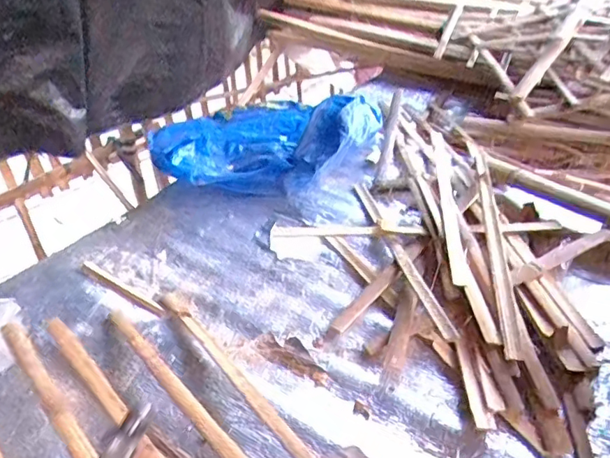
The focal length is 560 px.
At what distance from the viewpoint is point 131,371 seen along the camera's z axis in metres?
0.785

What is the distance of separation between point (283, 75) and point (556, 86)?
44.09 inches

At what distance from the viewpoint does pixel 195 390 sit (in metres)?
0.763

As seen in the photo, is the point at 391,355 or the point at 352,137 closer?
the point at 391,355

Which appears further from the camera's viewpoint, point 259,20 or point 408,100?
point 259,20

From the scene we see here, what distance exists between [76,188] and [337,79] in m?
1.351

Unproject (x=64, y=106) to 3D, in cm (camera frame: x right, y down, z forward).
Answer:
(-56.5, -28.8, 131.8)

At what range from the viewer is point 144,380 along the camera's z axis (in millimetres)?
768

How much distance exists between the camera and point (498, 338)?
2.595 feet

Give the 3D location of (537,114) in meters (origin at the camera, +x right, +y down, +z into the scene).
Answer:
(0.528, -0.261, 1.276)

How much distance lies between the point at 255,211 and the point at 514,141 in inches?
24.43

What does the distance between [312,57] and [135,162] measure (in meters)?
0.813

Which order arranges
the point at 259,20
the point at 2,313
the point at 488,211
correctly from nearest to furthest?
the point at 2,313, the point at 488,211, the point at 259,20

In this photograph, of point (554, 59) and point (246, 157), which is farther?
point (554, 59)

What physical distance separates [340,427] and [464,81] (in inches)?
44.12

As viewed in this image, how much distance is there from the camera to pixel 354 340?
83.7cm

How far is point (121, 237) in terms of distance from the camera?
3.402ft

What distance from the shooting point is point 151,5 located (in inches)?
54.97

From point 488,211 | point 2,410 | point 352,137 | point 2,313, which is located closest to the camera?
point 2,410

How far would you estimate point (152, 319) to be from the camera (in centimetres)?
85.6

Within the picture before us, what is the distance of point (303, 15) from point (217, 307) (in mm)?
1211

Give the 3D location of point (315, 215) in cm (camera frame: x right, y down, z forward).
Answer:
(2.0, -2.6, 108.5)

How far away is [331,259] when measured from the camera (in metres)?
0.985
